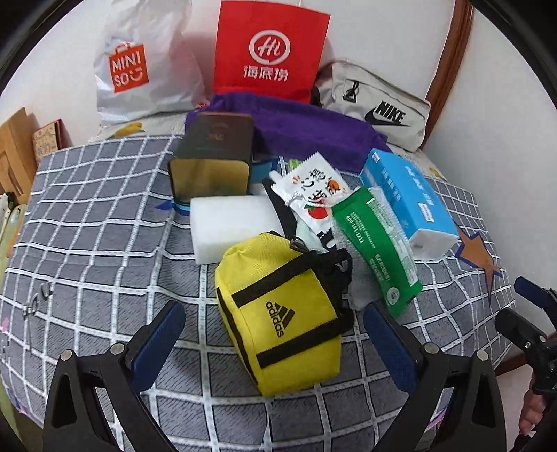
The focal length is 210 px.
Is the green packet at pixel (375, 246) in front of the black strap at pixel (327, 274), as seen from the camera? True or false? false
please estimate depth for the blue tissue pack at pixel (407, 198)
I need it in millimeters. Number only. 206
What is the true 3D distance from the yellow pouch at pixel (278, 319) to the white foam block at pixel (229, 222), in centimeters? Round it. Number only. 8
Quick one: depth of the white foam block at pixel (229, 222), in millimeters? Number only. 164
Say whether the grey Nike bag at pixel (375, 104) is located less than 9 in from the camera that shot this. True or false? false
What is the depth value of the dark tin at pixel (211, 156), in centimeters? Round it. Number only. 17
